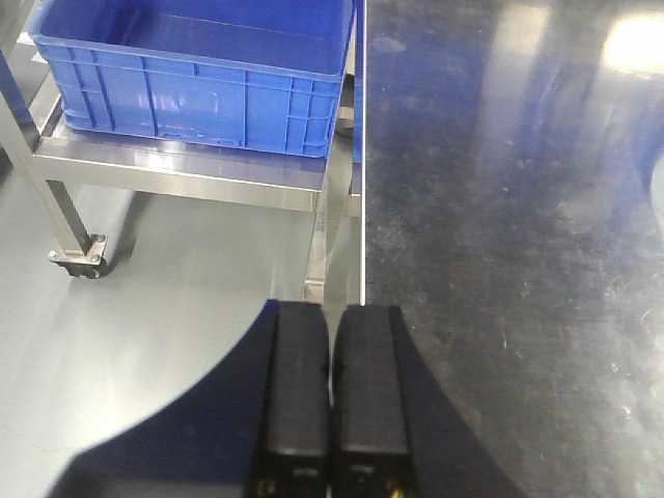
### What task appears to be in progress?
No specific task is evident, as the gripper is positioned at the edge of a dark surface without visibly holding anything.

### Which would the camera see as farther away: the blue crate near (198, 73) or the spot at pixel (364, 44)?
blue crate near (198, 73)

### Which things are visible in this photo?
A crate, a metal rack, a dark glossy surface, part of a pale object at the right edge, and black gripper fingers are visible.

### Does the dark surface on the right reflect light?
Yes, it does.

### Tell me the distance from the viewpoint to the table near (498, 208). Measure in mm. Number only.
286

